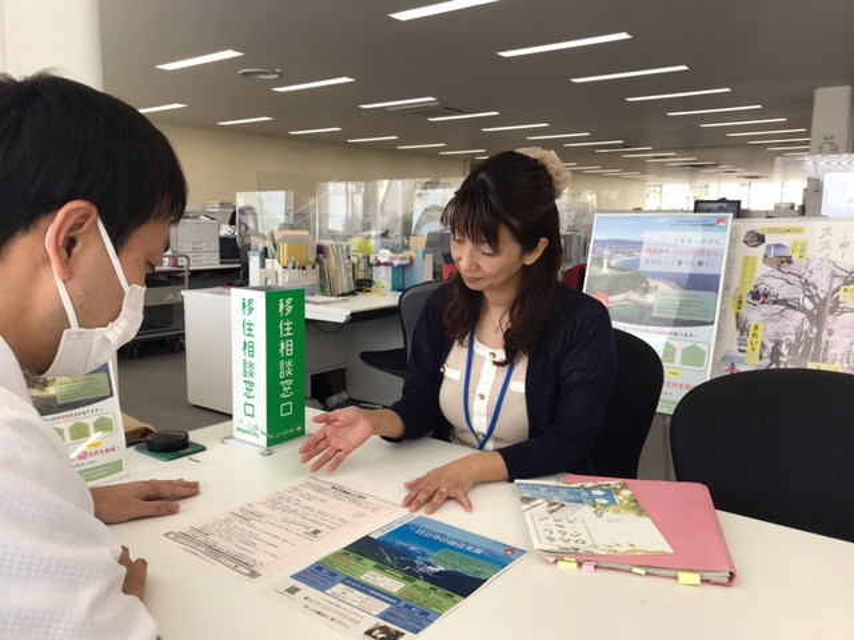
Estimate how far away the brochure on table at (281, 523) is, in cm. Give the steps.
Edge pixels: (164, 535), (399, 507)
True size: about 38.5 cm
Size in pixels = sqrt((399 - 164)^2 + (535 - 507)^2) = 237 px
Focal length: about 630 px
Distance = focal length * true size / size in pixels = 630 * 38.5 / 237 = 102.3 cm
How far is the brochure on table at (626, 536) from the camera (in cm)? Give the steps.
Edge pixels: (527, 525), (725, 538)
True size: about 32.2 cm
Size in pixels = sqrt((725 - 527)^2 + (538 - 525)^2) = 198 px
Distance = focal length * true size / size in pixels = 630 * 32.2 / 198 = 102.5 cm
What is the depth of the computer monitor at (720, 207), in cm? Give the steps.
Edge pixels: (693, 203), (741, 209)
True size: about 36.7 cm
Size in pixels = sqrt((741 - 693)^2 + (209 - 203)^2) = 48 px
Distance = focal length * true size / size in pixels = 630 * 36.7 / 48 = 481.7 cm
